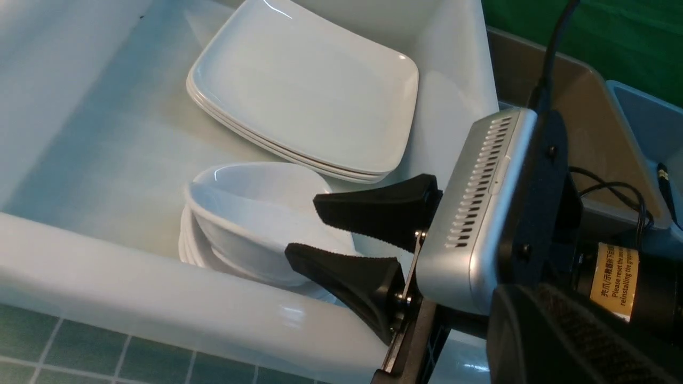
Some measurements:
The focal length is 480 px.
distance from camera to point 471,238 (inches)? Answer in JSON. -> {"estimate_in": 5.8}
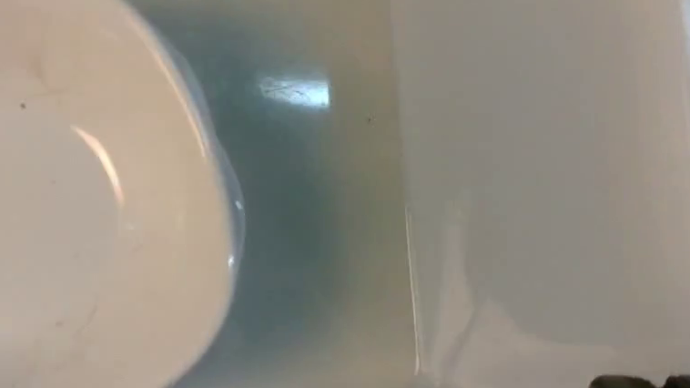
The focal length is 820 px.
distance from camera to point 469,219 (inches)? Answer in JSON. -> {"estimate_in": 10.3}
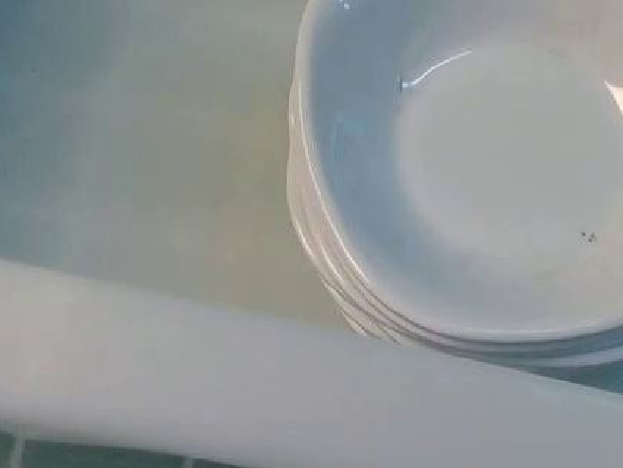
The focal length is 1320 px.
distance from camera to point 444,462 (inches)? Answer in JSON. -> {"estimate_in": 10.5}
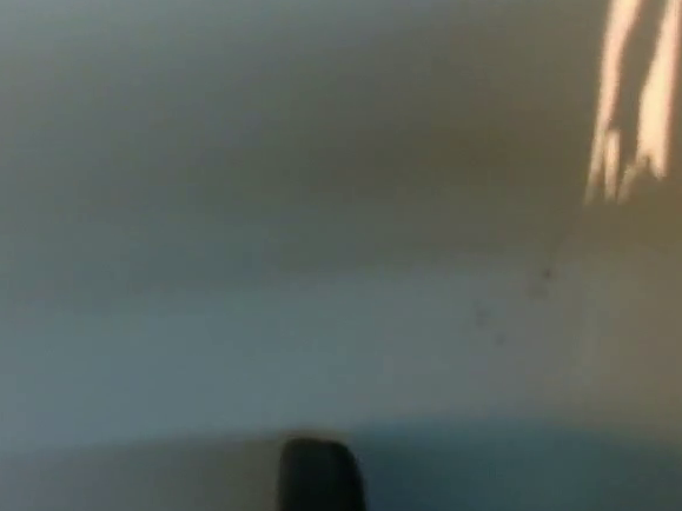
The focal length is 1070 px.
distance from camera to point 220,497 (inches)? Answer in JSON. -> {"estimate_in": 4.5}
